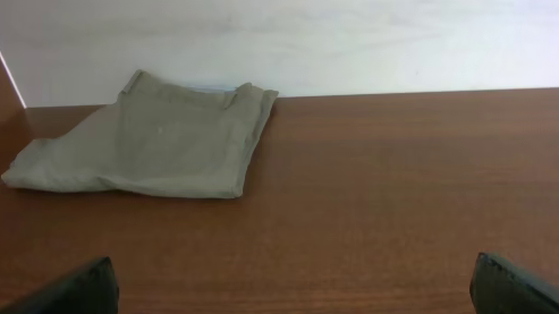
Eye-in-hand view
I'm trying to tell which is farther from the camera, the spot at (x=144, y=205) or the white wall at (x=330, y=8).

the white wall at (x=330, y=8)

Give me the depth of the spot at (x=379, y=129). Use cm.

about 51.2 cm

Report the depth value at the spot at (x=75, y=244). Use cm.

about 38.4 cm

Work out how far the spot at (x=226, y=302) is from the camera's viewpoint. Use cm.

about 30.3 cm

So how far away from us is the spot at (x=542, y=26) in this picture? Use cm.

about 52.3 cm

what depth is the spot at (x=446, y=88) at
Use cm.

about 59.5 cm

